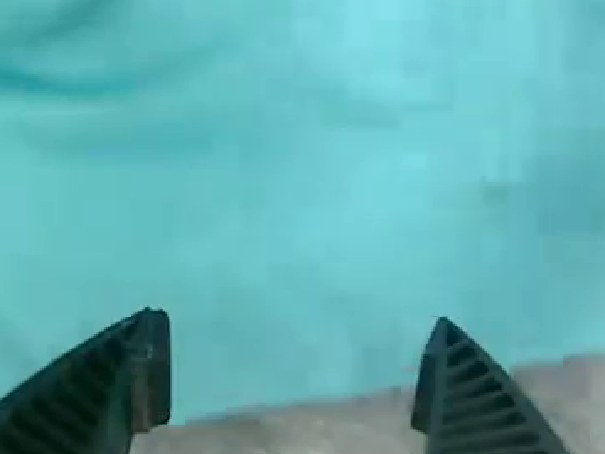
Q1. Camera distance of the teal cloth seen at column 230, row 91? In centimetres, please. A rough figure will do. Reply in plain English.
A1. In camera coordinates, the teal cloth seen at column 230, row 91 has a depth of 16 cm.

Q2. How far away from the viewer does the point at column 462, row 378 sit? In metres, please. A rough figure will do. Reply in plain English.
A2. From the lens, the point at column 462, row 378 is about 0.12 m away.

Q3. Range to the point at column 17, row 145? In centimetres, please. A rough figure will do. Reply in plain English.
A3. In this image, the depth of the point at column 17, row 145 is roughly 15 cm.

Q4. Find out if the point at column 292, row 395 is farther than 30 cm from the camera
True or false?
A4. False

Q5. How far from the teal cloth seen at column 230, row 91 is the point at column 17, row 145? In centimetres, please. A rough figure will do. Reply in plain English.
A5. The point at column 17, row 145 and the teal cloth seen at column 230, row 91 are 4 cm apart.

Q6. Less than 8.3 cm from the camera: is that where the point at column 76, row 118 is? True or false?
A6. False

